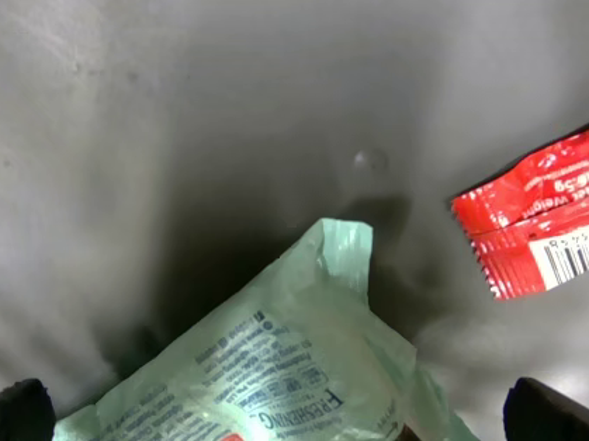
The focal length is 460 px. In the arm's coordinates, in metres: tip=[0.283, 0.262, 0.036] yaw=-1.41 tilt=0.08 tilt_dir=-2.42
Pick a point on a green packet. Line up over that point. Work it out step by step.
Green packet: at (287, 402)
Going straight down, the gripper lands at: (276, 403)
Gap right in the image ≈ 0.002 m
Gap up in the image ≈ 0.007 m
Image right, in the arm's axes = (cos(yaw), sin(yaw)) = (cos(-1.41), sin(-1.41)) = (0.160, -0.987)
Image up, in the arm's axes = (-sin(yaw), cos(yaw)) = (0.987, 0.160)
Move = gap right * image right + gap up * image up = 0.002 * (0.160, -0.987) + 0.007 * (0.987, 0.160) = (0.007, -0.001) m
Target = tip + move = (0.283, 0.262) + (0.007, -0.001) = (0.290, 0.261) m
Distance to move = sqrt(0.007^2 + (-0.001)^2) = 0.007 m
Lined up before the move (within 0.02 m)? 0.007 < 0.02, so yes
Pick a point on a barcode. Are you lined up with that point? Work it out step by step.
Barcode: at (578, 250)
Going straight down, the gripper lands at: (276, 403)
Gap right in the image ≈ 0.065 m
Gap up in the image ≈ 0.028 m
Image right, in the arm's axes = (cos(yaw), sin(yaw)) = (cos(-1.41), sin(-1.41)) = (0.160, -0.987)
Image up, in the arm's axes = (-sin(yaw), cos(yaw)) = (0.987, 0.160)
Move = gap right * image right + gap up * image up = 0.065 * (0.160, -0.987) + 0.028 * (0.987, 0.160) = (0.038, -0.060) m
Target = tip + move = (0.283, 0.262) + (0.038, -0.060) = (0.321, 0.202) m
Distance to move = sqrt(0.038^2 + (-0.060)^2) = 0.071 m
Lined up (within 0.02 m)? 0.071 >= 0.02, so no
